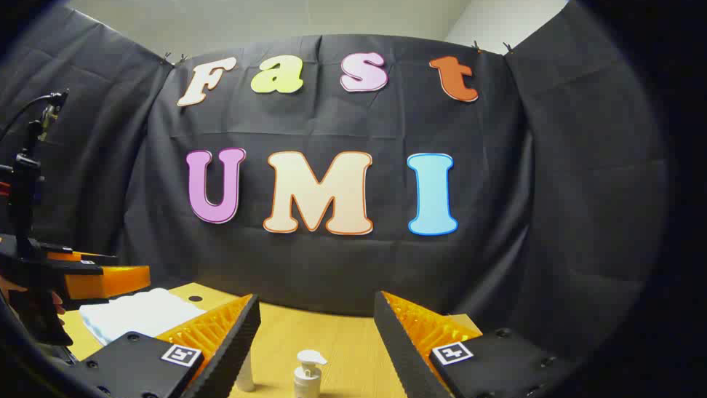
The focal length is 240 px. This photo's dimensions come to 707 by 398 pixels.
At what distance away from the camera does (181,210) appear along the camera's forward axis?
77.3 centimetres

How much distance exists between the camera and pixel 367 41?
961 mm

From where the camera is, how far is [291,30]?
145.7cm

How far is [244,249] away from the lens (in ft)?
2.489

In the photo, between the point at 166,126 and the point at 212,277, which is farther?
the point at 166,126

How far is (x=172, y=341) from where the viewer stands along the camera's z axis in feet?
0.200

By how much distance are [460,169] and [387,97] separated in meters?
0.442

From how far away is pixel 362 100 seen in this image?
896 millimetres

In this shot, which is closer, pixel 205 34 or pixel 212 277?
pixel 212 277

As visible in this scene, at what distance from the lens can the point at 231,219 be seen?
0.764m

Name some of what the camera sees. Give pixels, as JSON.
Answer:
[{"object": "white pump bottle", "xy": [306, 377]}, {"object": "white cloth", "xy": [138, 316]}, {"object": "white tube", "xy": [245, 372]}]

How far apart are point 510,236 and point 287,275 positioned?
0.834 meters

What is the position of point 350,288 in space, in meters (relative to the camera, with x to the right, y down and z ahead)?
(-0.003, 0.345, 0.738)

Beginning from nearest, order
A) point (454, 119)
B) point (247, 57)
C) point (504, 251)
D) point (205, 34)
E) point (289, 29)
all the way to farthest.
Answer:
1. point (504, 251)
2. point (454, 119)
3. point (247, 57)
4. point (205, 34)
5. point (289, 29)

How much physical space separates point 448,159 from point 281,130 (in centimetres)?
65.2

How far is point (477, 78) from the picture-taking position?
0.812 m

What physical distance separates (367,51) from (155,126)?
121.2cm

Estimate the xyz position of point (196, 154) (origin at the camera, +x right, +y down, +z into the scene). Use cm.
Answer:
(-65.6, -21.4, 80.1)
